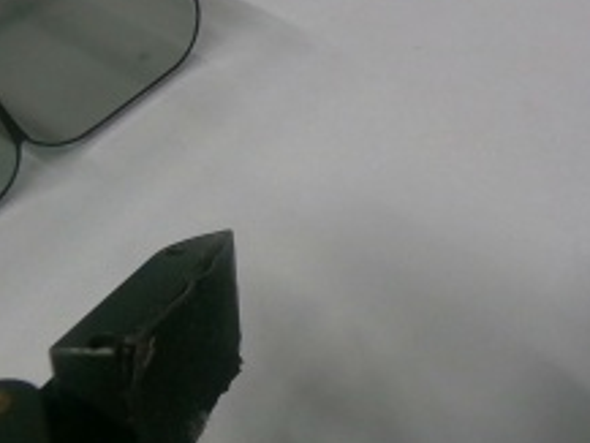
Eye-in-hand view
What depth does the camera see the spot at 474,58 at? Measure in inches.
6.9
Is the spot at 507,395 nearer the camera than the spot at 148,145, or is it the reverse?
spot at 507,395
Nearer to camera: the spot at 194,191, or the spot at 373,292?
spot at 373,292
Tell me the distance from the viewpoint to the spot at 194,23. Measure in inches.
7.4
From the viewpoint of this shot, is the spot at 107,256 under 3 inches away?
nope
